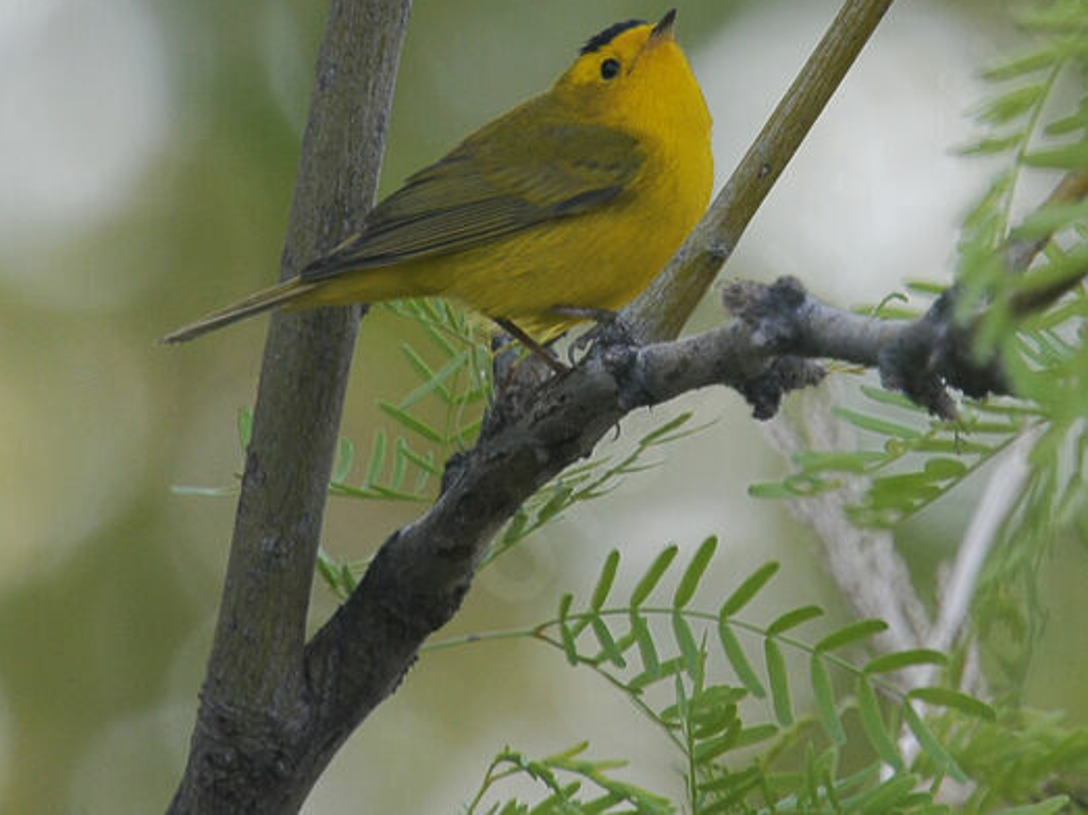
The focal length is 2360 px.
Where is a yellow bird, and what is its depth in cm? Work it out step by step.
Location: (537, 202)
Edges: (163, 339), (708, 111)
Span in the image = √((708 − 163)² + (339 − 111)²) = 591 px
True span ≈ 10.4 cm
Depth = focal length × true span ÷ span in the image = 2360 × 10.4 ÷ 591 = 41.5 cm
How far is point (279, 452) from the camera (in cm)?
23.3
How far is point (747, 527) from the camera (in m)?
0.501
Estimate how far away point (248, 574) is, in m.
0.230
